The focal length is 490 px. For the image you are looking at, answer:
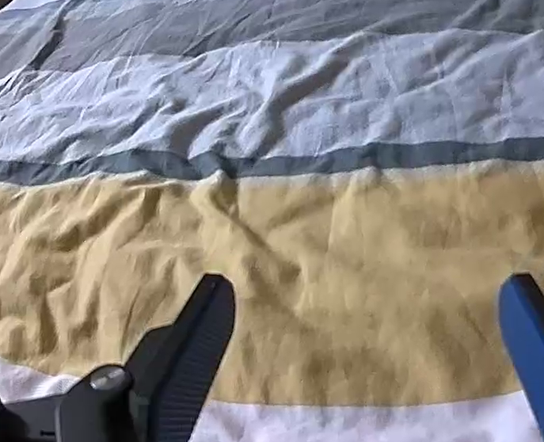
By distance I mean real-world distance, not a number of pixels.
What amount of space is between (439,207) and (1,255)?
1.110ft

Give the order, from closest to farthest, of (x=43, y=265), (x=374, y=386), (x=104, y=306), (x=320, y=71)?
(x=374, y=386)
(x=104, y=306)
(x=43, y=265)
(x=320, y=71)

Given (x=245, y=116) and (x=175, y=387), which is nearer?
(x=175, y=387)

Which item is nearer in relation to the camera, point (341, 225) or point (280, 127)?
point (341, 225)

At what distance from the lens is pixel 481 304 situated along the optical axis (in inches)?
9.40

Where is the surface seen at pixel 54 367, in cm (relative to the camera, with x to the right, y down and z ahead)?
(-14.4, 9.7, 28.4)

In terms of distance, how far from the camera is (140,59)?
524mm

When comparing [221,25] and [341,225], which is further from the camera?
[221,25]

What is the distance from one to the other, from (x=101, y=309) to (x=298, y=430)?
0.498ft

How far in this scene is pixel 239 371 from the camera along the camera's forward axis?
25.3 cm

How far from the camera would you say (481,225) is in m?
0.28

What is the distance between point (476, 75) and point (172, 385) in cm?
40.4

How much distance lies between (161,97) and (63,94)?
5.60 inches

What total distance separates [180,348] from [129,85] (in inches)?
17.61

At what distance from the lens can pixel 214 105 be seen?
43.2cm

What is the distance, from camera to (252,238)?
0.32 metres

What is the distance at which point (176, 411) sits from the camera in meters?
0.08

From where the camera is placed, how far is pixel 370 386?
23.3 cm

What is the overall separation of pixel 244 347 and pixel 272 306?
0.098ft

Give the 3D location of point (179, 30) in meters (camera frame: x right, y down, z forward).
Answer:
(-0.121, -0.228, 0.561)

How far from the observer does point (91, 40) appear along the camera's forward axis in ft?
1.96

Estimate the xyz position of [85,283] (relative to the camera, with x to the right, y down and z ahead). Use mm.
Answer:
(-130, 46, 321)

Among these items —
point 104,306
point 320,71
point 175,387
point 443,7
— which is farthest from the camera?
point 443,7
